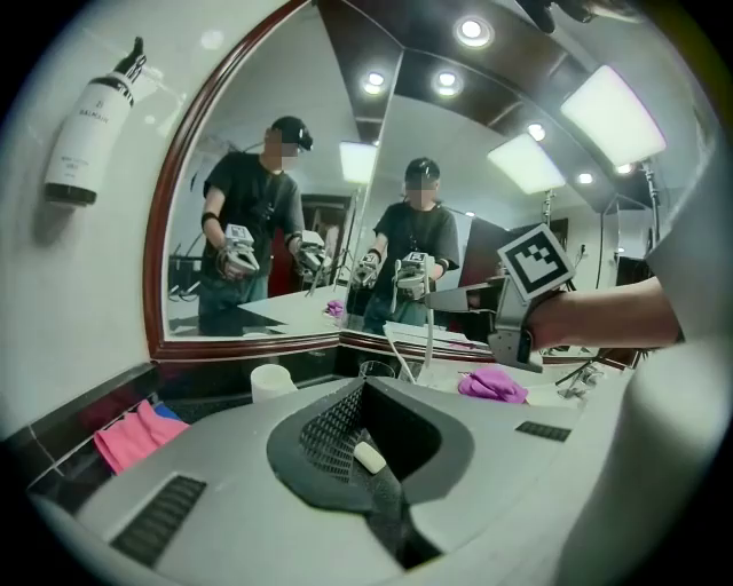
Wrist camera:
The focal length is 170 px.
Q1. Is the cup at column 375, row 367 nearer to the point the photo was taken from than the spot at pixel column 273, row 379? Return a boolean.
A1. False

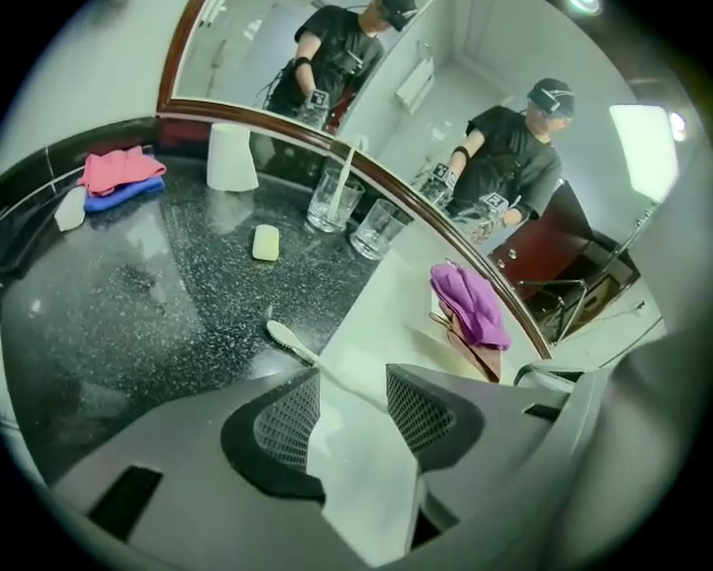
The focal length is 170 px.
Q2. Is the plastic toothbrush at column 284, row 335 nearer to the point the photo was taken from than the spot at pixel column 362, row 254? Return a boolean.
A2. True

